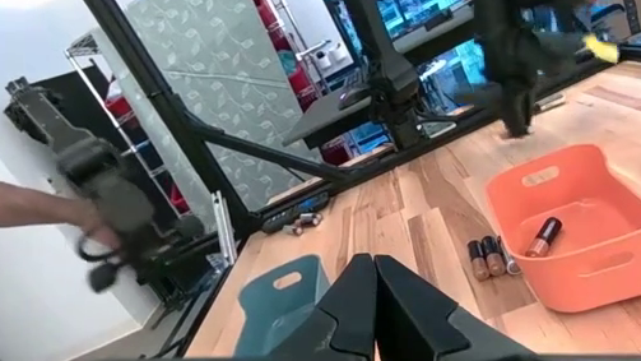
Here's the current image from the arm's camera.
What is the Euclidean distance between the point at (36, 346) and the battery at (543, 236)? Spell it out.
Three hundred thirty-five centimetres

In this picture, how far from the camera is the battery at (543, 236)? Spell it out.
Thirty-five centimetres

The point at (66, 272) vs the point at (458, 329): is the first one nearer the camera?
No

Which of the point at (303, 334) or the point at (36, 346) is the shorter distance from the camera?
The point at (303, 334)

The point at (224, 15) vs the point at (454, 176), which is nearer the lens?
The point at (454, 176)

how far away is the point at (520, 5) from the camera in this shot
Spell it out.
Forty-seven centimetres

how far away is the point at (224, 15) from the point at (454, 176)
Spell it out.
One hundred eighty-three centimetres

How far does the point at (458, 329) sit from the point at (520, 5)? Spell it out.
Fifty centimetres

